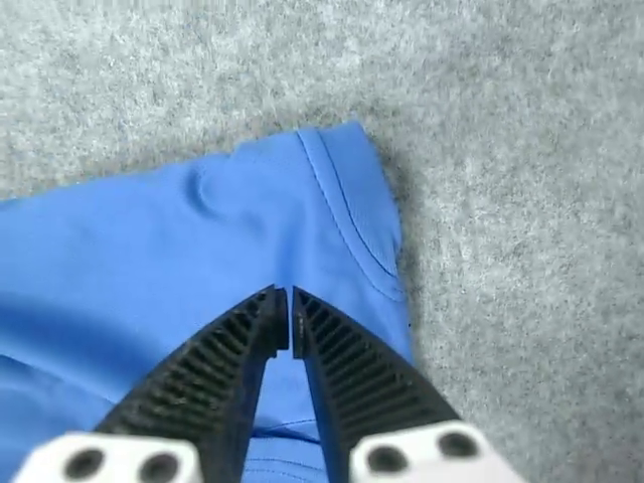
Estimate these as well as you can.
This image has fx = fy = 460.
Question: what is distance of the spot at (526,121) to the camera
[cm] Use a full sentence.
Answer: The distance from the camera to the spot at (526,121) is 17.7 centimetres.

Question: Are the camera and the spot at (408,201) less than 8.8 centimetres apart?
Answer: no

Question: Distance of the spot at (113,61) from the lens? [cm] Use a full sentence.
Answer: The distance from the camera to the spot at (113,61) comes out to 18.4 centimetres.

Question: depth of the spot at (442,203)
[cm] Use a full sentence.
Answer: From the viewpoint of this photo, the spot at (442,203) is 18.7 centimetres away.

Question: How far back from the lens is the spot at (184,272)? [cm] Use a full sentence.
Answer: Measured from the camera, the spot at (184,272) is 19.0 centimetres away.

